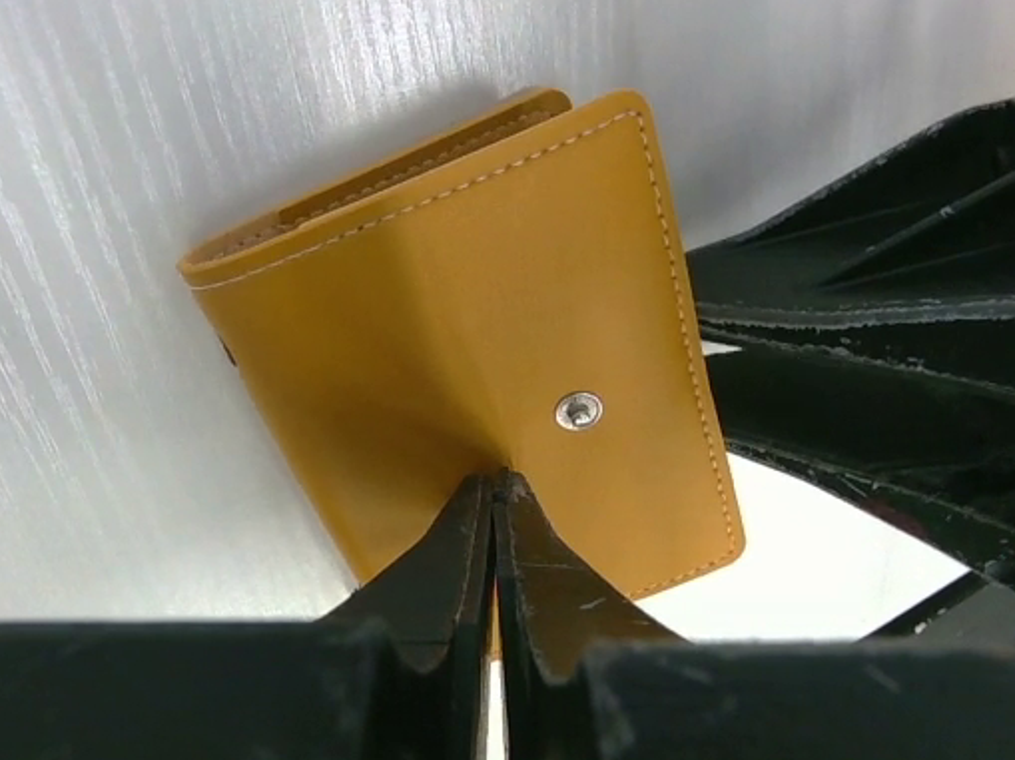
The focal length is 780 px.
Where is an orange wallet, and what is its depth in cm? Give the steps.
Position in the image: (471, 306)
Endpoints: (300, 478), (691, 298)
Size in the image = sqrt((691 - 300)^2 + (478 - 298)^2) = 430 px
Actual size: about 7.5 cm
Depth = focal length * actual size / size in the image = 780 * 7.5 / 430 = 13.6 cm
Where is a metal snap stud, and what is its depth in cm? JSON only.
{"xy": [579, 411], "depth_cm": 13.9}
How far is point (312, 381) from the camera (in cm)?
12.8
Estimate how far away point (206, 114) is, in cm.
11.8
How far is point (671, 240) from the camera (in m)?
0.13
